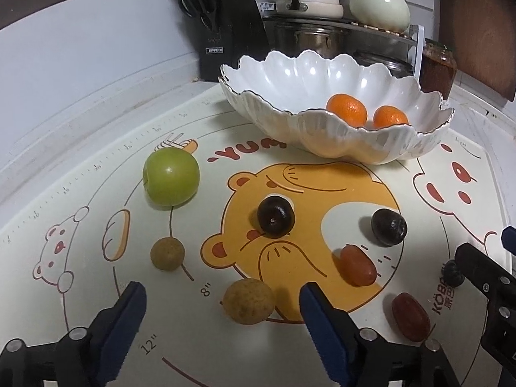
how wide would u say the green fruit at pixel (170,171) is
I need it in inches.
=> It measures about 1.8 inches.
Tell me which of the green fruit at pixel (170,171) and the small dark fruit at pixel (387,224) is more distant from the lens.
=> the green fruit
What is the Euclidean distance between the small dark fruit at pixel (387,224) and the scalloped white bowl at pixel (283,94), in inches?
=> They're about 10.2 inches apart.
